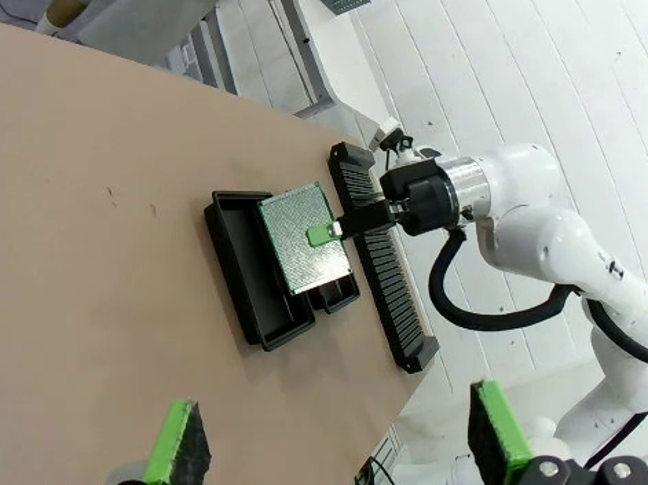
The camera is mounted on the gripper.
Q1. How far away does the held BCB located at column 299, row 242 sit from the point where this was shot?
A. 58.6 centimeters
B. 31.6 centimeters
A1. A

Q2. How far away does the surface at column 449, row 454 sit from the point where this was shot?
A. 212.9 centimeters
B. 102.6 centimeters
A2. A

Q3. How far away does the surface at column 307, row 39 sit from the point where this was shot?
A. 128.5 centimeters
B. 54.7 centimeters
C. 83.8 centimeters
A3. A

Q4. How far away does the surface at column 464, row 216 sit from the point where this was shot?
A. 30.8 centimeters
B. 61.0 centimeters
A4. B

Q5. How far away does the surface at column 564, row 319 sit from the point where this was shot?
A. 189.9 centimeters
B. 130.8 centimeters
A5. A

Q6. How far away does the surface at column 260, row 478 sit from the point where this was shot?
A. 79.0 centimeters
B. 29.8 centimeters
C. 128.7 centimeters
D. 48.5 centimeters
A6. D

